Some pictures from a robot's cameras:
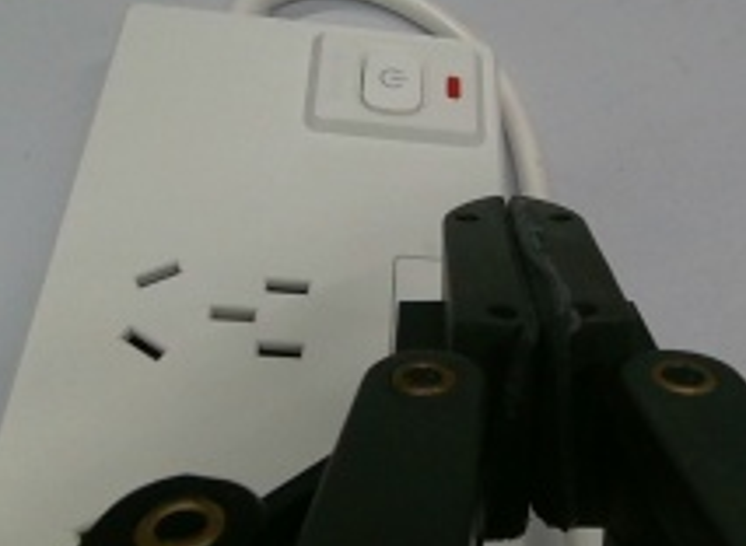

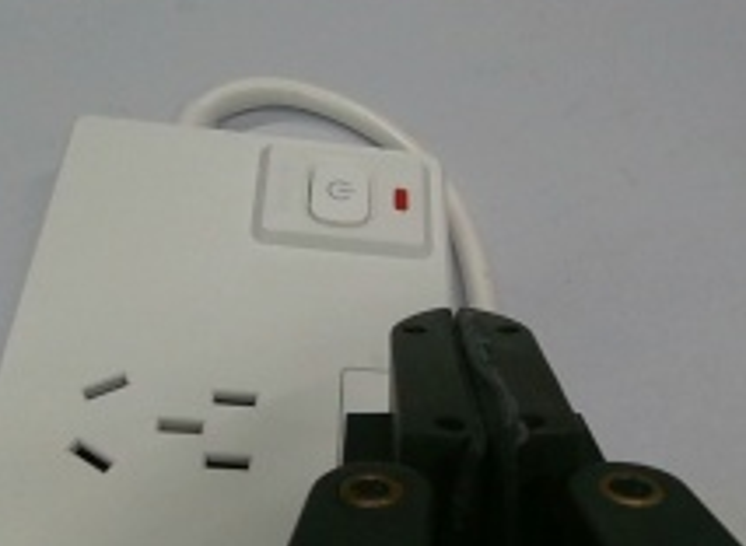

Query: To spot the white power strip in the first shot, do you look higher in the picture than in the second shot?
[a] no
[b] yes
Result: b
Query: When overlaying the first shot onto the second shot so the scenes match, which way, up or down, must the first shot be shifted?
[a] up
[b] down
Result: b
